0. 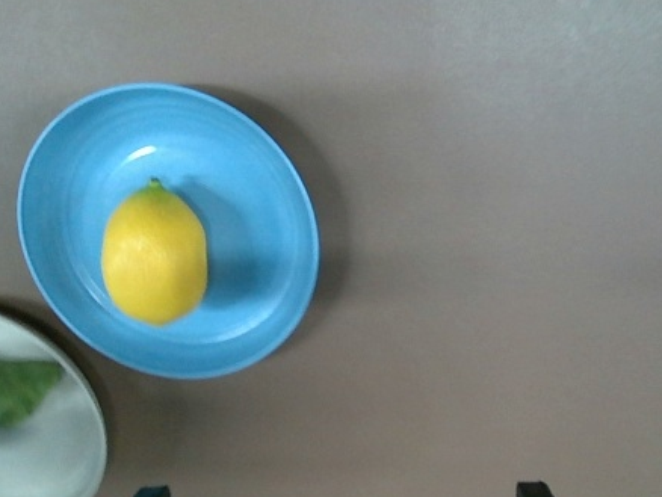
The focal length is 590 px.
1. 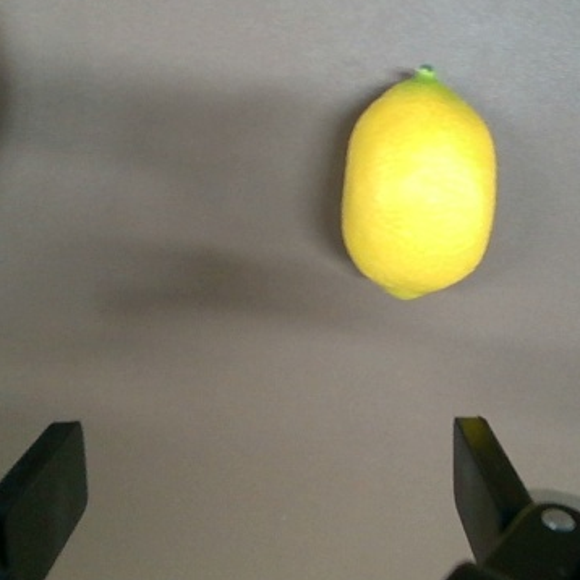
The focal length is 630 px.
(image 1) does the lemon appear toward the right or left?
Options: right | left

right

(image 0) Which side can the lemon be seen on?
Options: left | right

left

